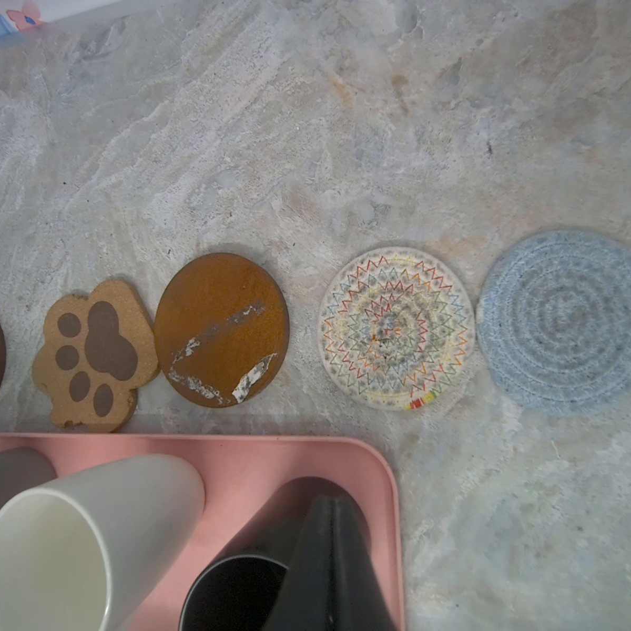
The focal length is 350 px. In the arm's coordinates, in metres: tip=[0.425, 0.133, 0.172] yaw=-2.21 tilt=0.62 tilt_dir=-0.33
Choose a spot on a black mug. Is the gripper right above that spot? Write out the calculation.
Black mug: pixel (231, 590)
Spot straight below the gripper: (386, 422)
Error right in the image ≈ -0.084 m
Error up in the image ≈ -0.083 m
Image right, in the arm's axes = (cos(yaw), sin(yaw)) = (cos(-2.21), sin(-2.21)) = (-0.597, -0.803)
Image up, in the arm's axes = (-sin(yaw), cos(yaw)) = (0.803, -0.597)
Move = error right · image right + error up · image up = -0.084 · (-0.597, -0.803) + (-0.083) · (0.803, -0.597) = (-0.017, 0.117) m
New position = tip + move = (0.425, 0.133) + (-0.017, 0.117) = (0.408, 0.250) m
Length of the move = √((-0.017)² + 0.117²) = 0.118 m
Lined up (within 0.02 m)? 0.118 ≥ 0.02, so no
